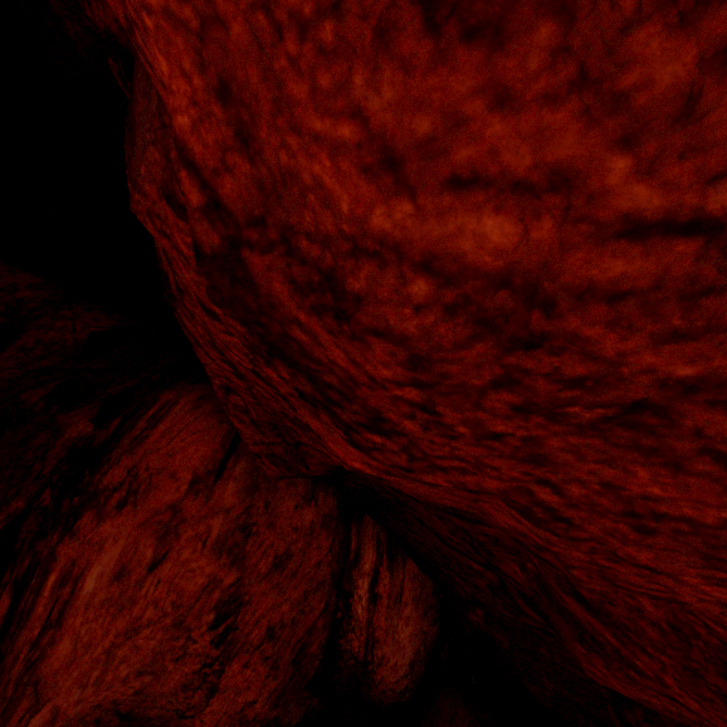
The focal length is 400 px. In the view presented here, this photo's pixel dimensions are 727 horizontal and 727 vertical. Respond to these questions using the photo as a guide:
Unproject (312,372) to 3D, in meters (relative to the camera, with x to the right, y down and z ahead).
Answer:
(-0.20, 0.04, 1.63)

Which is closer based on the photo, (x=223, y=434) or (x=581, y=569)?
(x=581, y=569)

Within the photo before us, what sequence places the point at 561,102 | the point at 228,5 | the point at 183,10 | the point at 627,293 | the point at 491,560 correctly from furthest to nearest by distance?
1. the point at 491,560
2. the point at 183,10
3. the point at 228,5
4. the point at 627,293
5. the point at 561,102

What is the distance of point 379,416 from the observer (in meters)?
1.56

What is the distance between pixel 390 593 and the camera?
6399 millimetres

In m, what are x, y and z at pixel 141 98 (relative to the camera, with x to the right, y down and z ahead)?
(-1.59, -1.91, 2.91)

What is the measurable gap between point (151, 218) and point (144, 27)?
6.32 ft

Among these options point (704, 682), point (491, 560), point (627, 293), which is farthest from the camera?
point (491, 560)

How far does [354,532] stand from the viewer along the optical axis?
6.42 metres

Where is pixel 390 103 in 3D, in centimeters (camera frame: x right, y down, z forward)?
(6, -58, 88)

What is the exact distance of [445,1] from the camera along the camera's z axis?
0.75m

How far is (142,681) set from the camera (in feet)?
17.6

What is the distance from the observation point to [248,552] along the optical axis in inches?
227

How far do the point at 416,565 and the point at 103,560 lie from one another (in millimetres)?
4464

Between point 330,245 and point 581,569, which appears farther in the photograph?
point 581,569

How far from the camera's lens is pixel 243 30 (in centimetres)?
104

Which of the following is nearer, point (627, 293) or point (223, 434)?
point (627, 293)

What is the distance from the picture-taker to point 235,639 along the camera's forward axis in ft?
18.4

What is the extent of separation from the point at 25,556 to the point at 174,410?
2446 millimetres

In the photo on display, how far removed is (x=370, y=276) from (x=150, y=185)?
97.7 inches

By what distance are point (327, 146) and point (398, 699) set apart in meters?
8.16

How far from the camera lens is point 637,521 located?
1432mm

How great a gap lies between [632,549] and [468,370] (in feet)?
3.75
